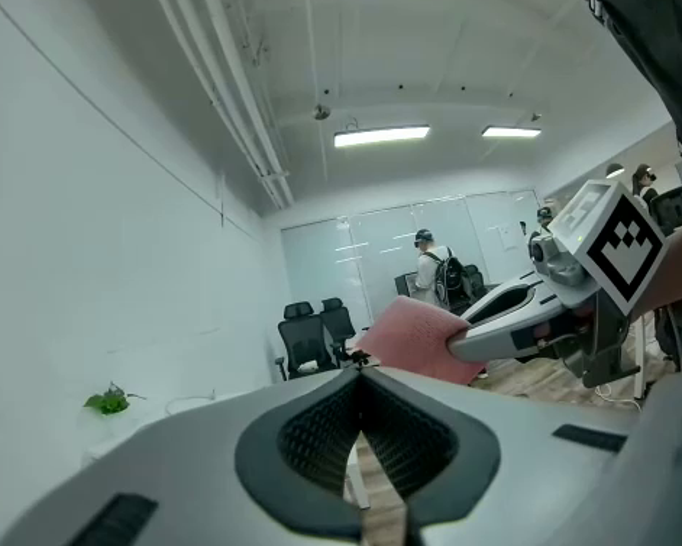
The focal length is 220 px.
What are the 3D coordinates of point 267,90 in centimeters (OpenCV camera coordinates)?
(-77.5, -183.6, 176.0)

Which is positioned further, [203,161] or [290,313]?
[290,313]

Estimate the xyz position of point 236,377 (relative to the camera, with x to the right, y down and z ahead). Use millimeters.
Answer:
(-876, 871, 1647)

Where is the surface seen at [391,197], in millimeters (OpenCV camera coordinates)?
(844, -1269, 3465)

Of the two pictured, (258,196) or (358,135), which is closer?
(358,135)

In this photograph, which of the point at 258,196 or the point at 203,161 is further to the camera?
the point at 258,196

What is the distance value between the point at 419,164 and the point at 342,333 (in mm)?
3206

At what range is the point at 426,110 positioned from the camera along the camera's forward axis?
2.644 metres

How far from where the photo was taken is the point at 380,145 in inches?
138.81

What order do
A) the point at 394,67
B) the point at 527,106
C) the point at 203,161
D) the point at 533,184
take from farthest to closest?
the point at 533,184
the point at 527,106
the point at 394,67
the point at 203,161

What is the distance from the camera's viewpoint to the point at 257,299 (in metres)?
2.537

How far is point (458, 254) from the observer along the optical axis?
3.433 metres

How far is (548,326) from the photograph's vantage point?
0.124m

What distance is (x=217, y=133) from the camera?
2.025 metres

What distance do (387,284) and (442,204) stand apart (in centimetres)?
176.5

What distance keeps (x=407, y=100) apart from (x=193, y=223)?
3084 mm

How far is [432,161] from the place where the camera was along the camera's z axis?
3.570 metres

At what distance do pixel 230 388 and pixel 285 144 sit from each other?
3.172 m

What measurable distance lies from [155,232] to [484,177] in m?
4.968

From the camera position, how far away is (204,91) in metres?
1.680

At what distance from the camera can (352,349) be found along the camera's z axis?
8.372 feet

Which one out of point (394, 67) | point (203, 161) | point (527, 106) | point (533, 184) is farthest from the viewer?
point (533, 184)

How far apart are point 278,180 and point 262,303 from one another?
1.601 m
